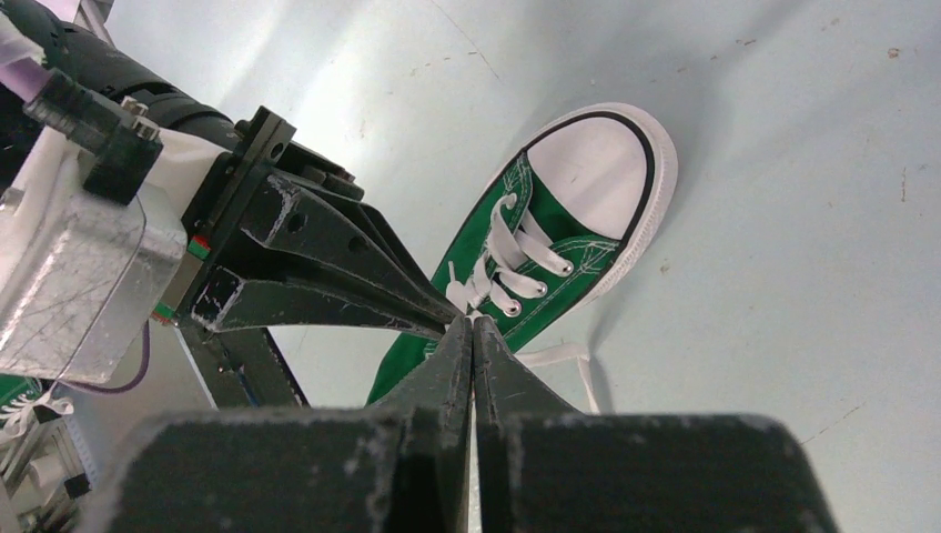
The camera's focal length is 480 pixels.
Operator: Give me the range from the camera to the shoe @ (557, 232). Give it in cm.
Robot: 24.9cm
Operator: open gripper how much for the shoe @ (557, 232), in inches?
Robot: 3.5in
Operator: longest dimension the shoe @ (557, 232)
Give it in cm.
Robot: 13.4cm
